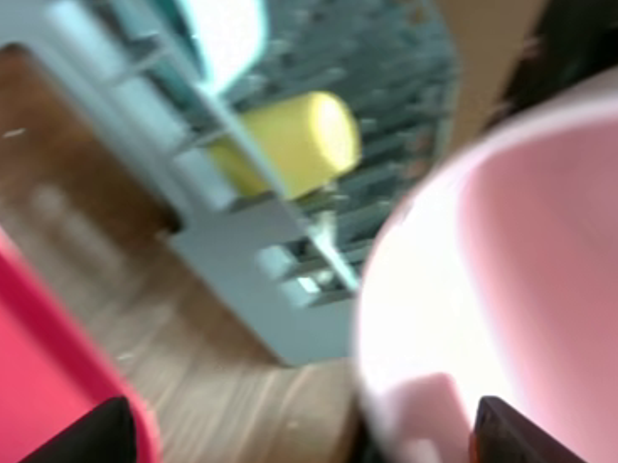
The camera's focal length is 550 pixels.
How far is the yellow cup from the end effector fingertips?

Around 26.4 centimeters, I'd say.

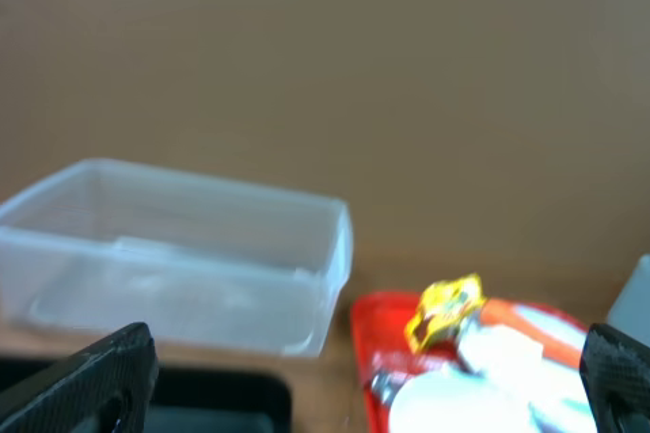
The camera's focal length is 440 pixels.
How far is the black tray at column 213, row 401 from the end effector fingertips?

Around 31.1 centimeters, I'd say.

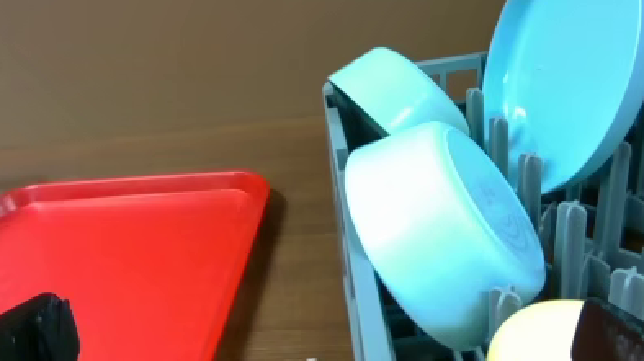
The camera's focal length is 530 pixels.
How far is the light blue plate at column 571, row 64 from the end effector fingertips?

Around 33.8 centimeters, I'd say.

